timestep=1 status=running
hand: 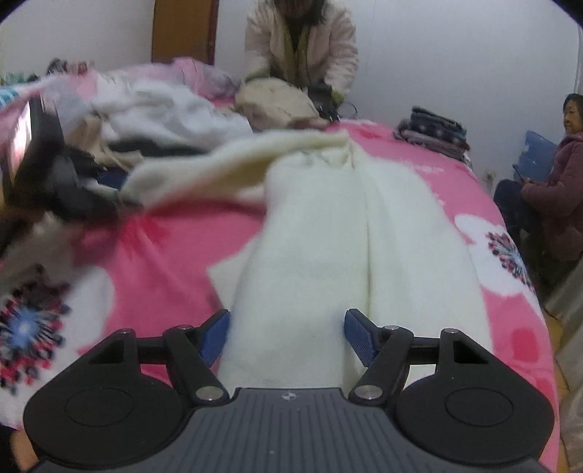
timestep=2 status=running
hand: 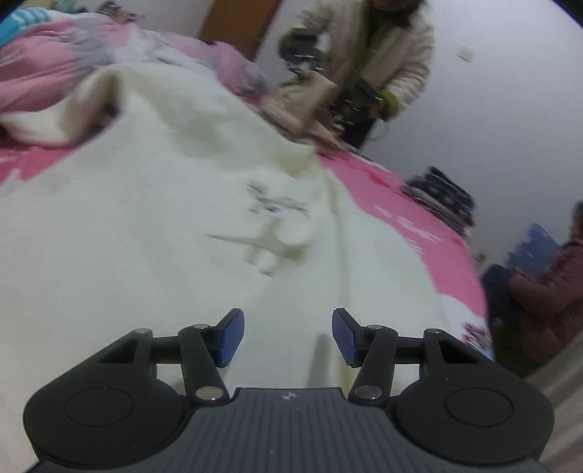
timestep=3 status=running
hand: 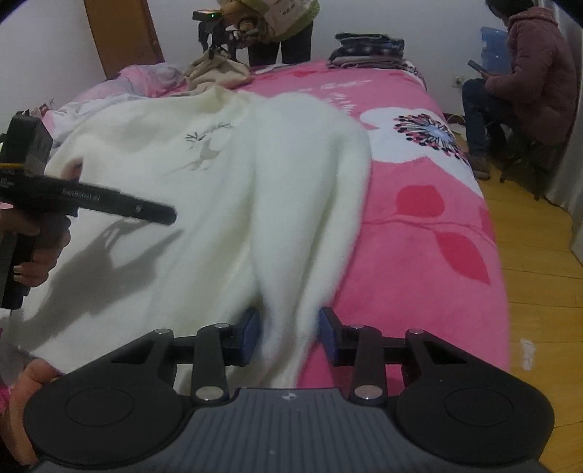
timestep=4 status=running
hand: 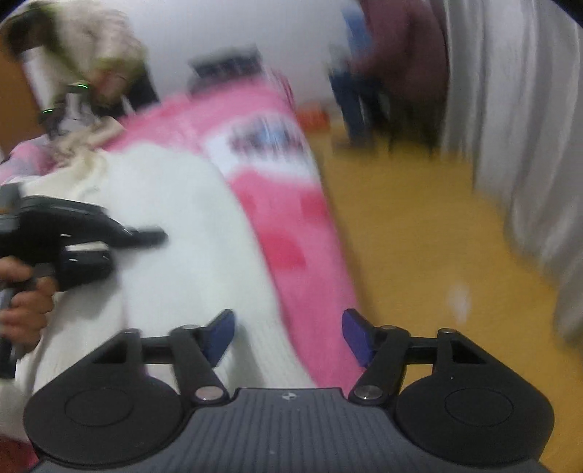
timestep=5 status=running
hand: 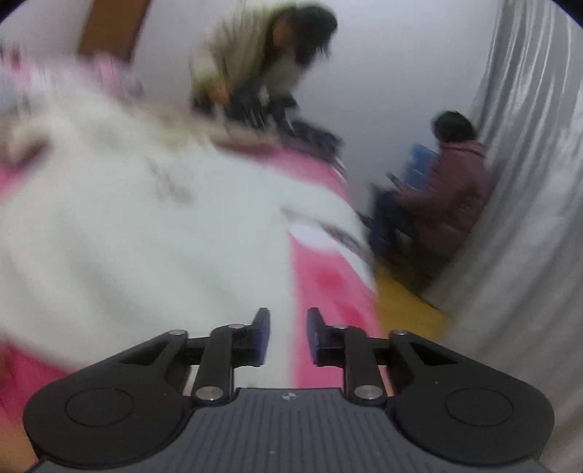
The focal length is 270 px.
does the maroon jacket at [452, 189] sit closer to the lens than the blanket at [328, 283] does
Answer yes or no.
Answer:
no
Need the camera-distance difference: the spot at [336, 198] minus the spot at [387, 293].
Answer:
-773 millimeters
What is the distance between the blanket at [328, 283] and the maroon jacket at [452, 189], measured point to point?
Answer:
1009 millimeters
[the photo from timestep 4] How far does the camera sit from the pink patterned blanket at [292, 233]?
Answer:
229 millimeters
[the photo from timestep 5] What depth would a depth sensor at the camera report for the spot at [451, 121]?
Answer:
1034 millimeters
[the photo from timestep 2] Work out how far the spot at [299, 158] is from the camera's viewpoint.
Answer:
437 millimeters
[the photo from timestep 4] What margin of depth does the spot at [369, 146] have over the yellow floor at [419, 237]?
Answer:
422 millimeters
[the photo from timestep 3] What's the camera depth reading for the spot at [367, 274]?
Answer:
188 millimeters
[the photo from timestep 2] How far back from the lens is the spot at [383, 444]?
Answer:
40 millimeters
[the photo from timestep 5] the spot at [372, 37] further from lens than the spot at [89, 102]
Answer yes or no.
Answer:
yes
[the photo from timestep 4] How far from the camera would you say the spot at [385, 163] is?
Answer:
1154 millimeters
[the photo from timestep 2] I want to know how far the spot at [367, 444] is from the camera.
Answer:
41 millimeters
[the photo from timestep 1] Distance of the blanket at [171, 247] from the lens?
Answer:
263 millimeters
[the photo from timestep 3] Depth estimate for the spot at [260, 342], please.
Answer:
128 millimeters
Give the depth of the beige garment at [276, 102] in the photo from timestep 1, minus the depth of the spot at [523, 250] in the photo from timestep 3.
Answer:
-99 millimeters
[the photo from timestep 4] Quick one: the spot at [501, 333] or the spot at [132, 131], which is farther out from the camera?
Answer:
the spot at [132, 131]
